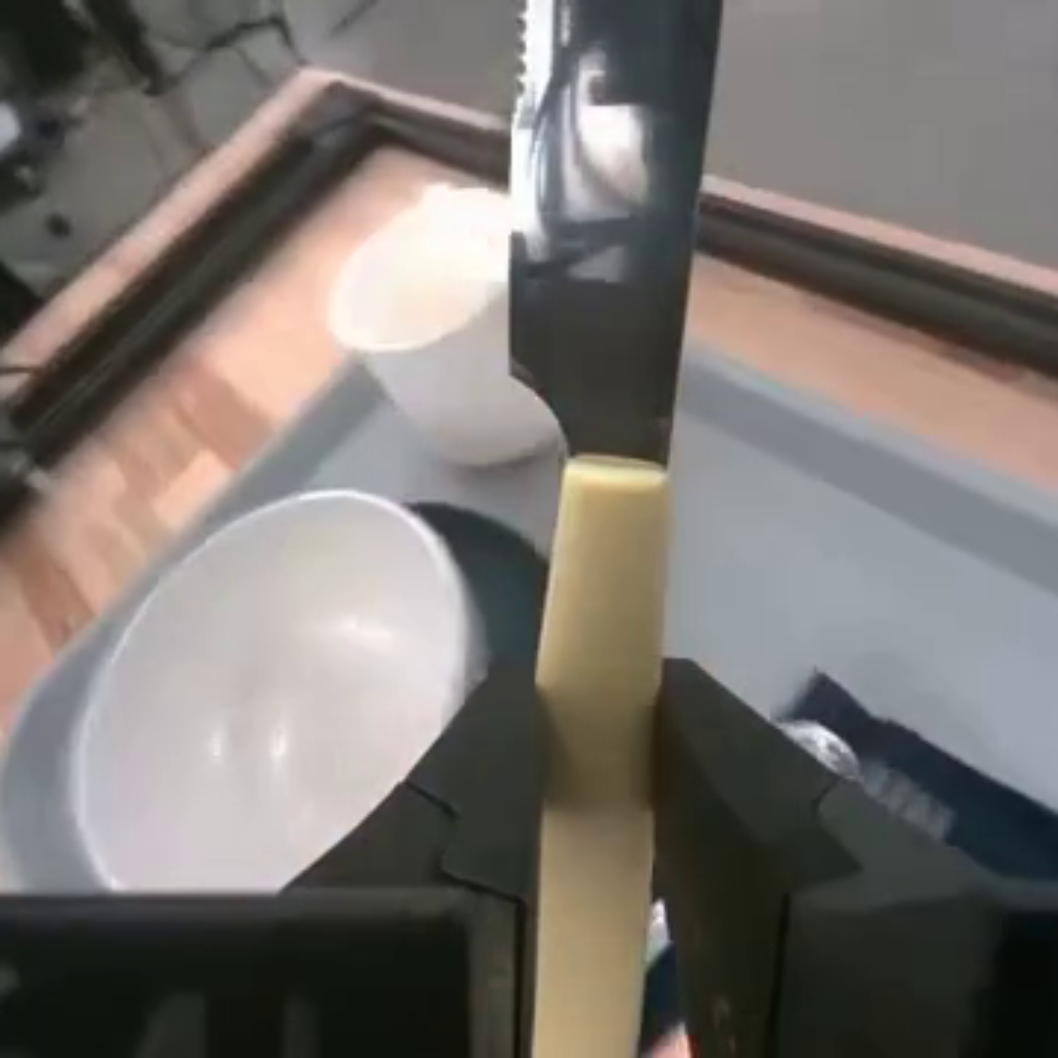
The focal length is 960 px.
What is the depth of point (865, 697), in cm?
30.6
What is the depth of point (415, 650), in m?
0.340
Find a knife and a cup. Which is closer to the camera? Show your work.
Knife: at (615, 54), depth: about 8.6 cm
Cup: at (418, 292), depth: about 37.4 cm
Compare the depths: 8.6 < 37.4
Closer: knife
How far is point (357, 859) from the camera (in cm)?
6.2
